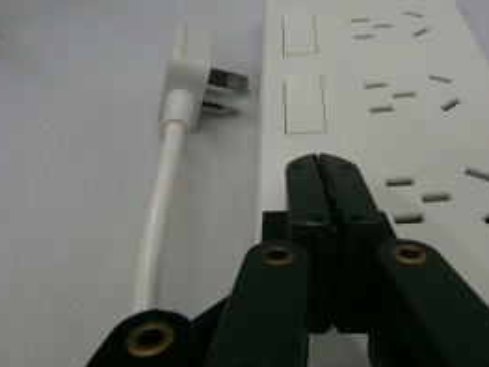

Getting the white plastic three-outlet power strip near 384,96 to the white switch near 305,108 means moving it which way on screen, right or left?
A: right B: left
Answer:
B
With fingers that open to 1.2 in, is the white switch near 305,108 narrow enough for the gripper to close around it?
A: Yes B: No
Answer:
A
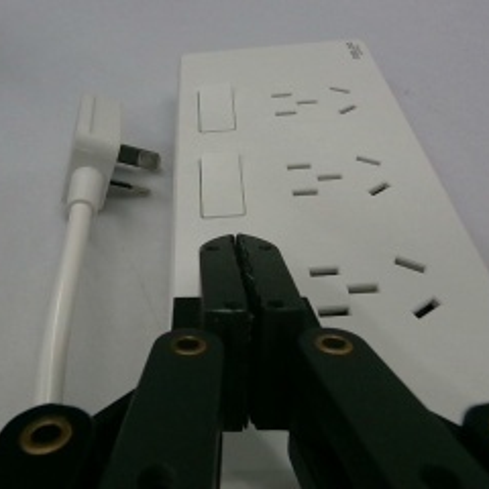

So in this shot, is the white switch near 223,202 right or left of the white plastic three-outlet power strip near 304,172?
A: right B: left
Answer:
B
